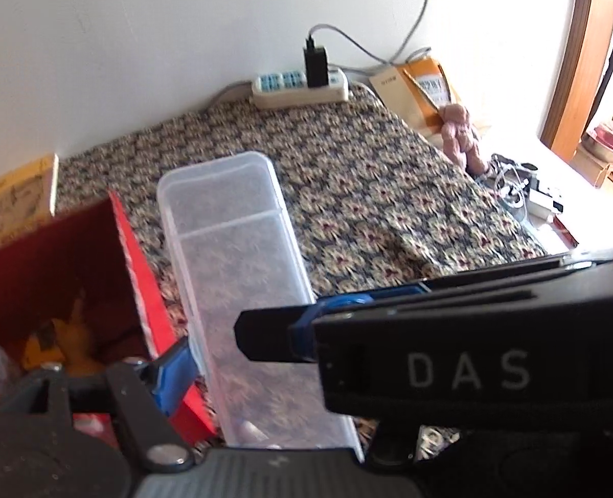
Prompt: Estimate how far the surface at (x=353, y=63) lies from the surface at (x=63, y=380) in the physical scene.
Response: 795 mm

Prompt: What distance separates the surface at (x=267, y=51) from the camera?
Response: 641 mm

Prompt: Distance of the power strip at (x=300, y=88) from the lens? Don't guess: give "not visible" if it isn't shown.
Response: 614 mm

